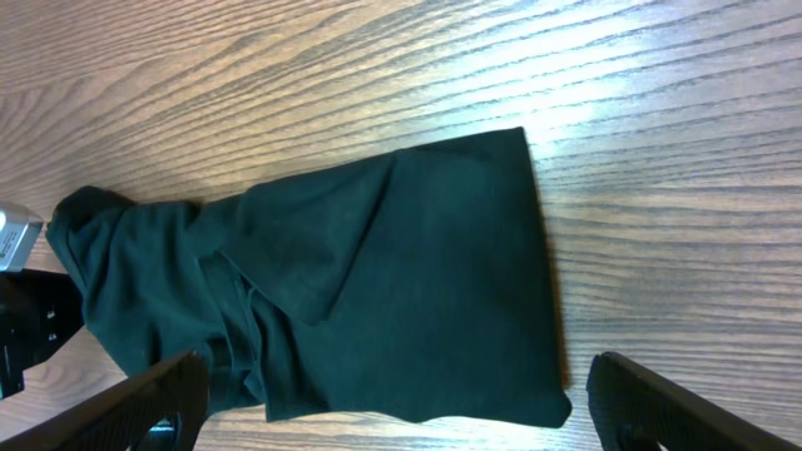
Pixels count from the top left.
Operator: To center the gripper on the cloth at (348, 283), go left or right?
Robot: With the gripper as reference, the cloth sits to the left.
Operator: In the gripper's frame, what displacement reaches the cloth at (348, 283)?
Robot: In the end effector's own frame, reaching the cloth at (348, 283) takes a move of 3.0 centimeters left, 6.4 centimeters down and 13.7 centimeters forward.
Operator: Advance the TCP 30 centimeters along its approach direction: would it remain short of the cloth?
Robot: Nope.
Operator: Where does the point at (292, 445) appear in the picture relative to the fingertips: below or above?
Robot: The point at (292, 445) appears below the fingertips in the picture.
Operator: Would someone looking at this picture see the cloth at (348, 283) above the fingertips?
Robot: Yep.
